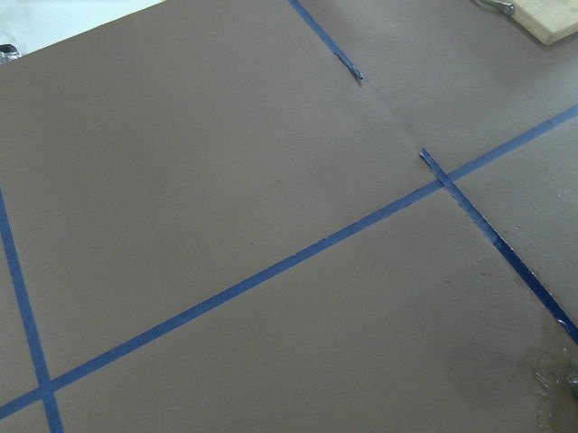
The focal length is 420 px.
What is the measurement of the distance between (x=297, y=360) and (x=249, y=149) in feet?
0.716

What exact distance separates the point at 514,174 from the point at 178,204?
0.334m

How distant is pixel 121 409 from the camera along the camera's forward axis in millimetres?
337

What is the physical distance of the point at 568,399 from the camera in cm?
32.5

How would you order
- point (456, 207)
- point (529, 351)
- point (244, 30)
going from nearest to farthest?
1. point (529, 351)
2. point (456, 207)
3. point (244, 30)

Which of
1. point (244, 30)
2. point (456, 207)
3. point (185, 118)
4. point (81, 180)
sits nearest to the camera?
point (456, 207)

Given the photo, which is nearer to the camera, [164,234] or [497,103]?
[164,234]

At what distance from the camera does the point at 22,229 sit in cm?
41.3

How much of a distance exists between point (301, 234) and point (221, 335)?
0.115 meters

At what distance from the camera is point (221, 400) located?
0.337 meters

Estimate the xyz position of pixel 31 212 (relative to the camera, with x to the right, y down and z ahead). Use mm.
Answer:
(-260, -6, 421)

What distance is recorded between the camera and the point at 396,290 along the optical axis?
0.369 meters

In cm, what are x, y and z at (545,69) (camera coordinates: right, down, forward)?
(28.9, -16.9, 47.1)

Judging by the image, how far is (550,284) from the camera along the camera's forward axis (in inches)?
14.37

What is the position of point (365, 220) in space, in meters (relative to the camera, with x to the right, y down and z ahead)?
(0.072, 0.002, 0.400)

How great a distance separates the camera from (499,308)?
35.8 centimetres

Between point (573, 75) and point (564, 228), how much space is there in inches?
7.76

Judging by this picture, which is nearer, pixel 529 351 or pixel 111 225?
pixel 529 351

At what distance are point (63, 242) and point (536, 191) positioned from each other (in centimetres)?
45.9

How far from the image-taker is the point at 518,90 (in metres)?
0.460

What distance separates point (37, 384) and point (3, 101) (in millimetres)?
333

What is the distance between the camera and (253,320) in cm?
36.4

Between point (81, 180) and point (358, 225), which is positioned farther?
point (81, 180)
